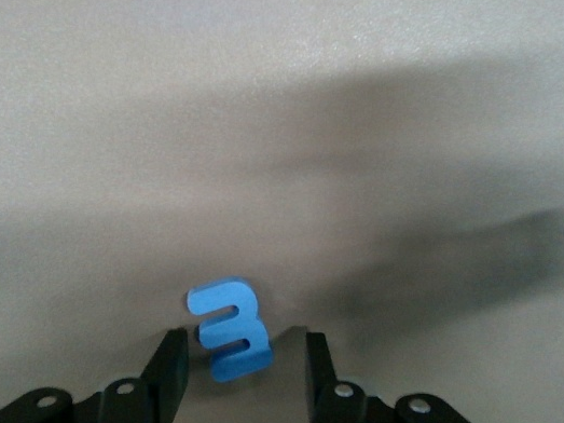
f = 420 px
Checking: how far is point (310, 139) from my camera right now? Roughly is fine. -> 16cm
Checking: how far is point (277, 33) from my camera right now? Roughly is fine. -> 15cm
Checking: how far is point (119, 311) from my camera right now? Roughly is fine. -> 15cm
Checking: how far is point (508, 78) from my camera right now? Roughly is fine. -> 17cm
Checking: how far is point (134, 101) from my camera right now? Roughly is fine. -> 14cm
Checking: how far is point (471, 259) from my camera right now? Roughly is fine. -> 18cm
